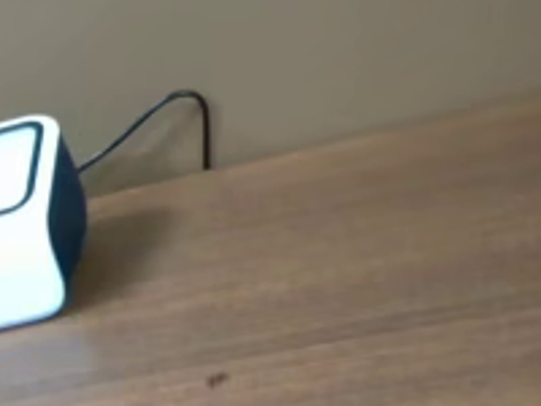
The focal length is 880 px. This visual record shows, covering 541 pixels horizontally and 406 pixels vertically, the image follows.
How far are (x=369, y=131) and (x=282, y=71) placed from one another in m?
0.077

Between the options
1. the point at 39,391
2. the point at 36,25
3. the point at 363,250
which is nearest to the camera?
the point at 39,391

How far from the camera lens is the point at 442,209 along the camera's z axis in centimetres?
50.9

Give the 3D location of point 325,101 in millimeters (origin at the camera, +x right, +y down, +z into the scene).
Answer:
(40, -73, 629)

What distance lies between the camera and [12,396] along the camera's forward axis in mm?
468

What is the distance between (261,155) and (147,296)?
174mm

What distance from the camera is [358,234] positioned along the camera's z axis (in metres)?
0.514

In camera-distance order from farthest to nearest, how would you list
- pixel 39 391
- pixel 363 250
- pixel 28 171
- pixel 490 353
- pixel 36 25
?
pixel 36 25, pixel 28 171, pixel 363 250, pixel 39 391, pixel 490 353

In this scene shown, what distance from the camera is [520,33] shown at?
597 millimetres

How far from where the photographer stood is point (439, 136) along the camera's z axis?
0.596 m

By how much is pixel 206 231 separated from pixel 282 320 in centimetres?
12.9

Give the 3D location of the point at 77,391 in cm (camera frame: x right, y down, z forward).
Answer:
(-9.8, 9.6, 45.6)

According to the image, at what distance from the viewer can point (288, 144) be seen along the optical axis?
2.125ft

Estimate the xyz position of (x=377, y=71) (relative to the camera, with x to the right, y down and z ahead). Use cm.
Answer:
(7.6, -9.3, 61.7)

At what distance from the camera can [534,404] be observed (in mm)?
356

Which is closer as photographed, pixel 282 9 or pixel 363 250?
pixel 363 250

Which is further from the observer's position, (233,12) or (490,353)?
(233,12)

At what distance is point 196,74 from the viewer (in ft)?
2.054

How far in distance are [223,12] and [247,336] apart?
9.84 inches

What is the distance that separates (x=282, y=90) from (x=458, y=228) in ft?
0.640

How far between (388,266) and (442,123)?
0.175m

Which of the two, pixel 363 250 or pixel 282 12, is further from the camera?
pixel 282 12

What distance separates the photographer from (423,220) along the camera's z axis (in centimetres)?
50.5
